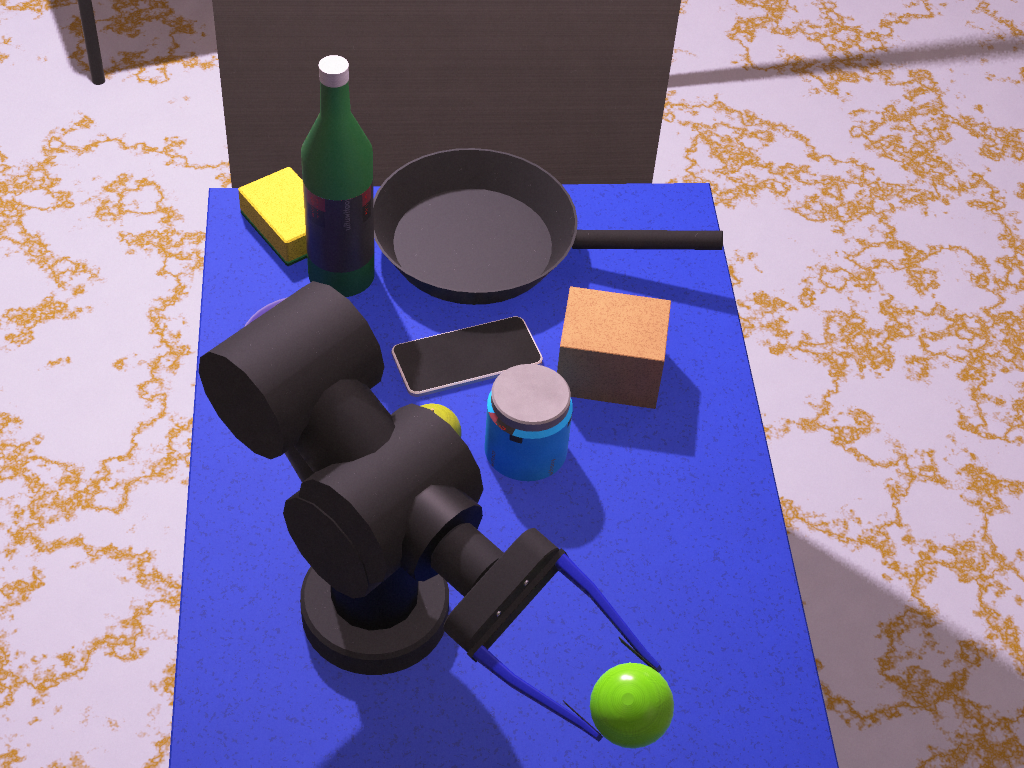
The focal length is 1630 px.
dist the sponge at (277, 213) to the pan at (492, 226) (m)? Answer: My estimate is 0.25 m.
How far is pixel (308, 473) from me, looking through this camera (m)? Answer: 1.40 m.
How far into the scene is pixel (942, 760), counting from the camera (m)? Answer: The depth is 2.52 m.
